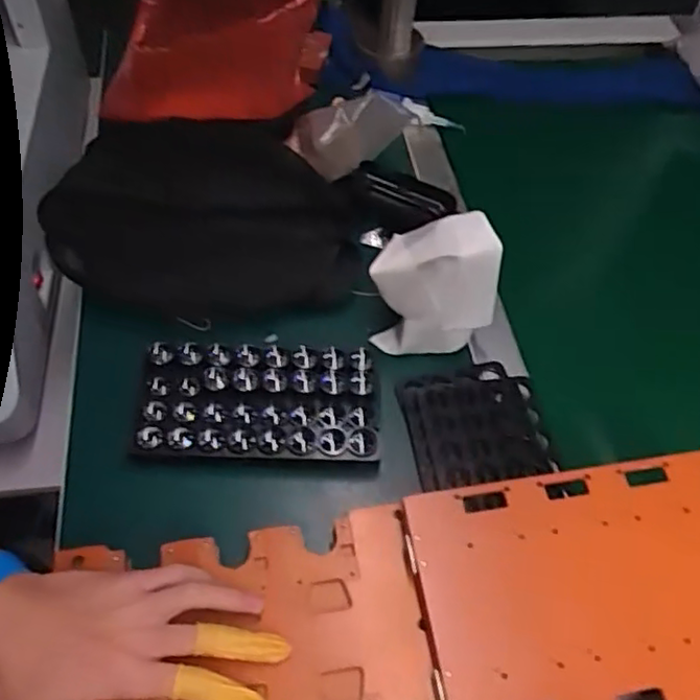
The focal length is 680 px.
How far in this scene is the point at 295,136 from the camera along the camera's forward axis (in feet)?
2.385

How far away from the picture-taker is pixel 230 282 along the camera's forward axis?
2.025 ft

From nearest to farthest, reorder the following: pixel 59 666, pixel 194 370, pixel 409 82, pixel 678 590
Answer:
pixel 59 666 < pixel 678 590 < pixel 194 370 < pixel 409 82

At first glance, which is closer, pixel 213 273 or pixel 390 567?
pixel 390 567

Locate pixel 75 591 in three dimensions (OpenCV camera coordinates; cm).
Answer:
(-16.8, 14.8, 41.6)

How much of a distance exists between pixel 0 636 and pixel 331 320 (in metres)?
0.349

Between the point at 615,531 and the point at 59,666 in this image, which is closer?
the point at 59,666

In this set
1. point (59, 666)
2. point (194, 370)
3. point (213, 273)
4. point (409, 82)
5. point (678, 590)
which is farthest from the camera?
point (409, 82)

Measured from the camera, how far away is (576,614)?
43.5 centimetres

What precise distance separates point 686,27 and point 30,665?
1.106 meters

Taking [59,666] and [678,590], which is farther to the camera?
[678,590]

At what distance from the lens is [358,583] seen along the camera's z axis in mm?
459

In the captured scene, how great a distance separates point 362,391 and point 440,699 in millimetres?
230

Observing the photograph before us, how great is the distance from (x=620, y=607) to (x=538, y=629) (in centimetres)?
5.6

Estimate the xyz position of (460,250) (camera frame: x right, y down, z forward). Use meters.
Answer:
(0.085, -0.077, 0.528)

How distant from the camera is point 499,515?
1.529 ft

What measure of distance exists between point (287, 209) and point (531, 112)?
399 mm

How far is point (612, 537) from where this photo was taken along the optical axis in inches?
18.14

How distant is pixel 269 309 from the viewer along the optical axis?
0.619 m

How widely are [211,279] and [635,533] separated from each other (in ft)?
1.320

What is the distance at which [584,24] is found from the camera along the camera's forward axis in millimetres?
945

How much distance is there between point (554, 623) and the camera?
43.1 centimetres

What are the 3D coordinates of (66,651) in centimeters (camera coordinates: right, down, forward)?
(-16.6, 17.6, 39.8)
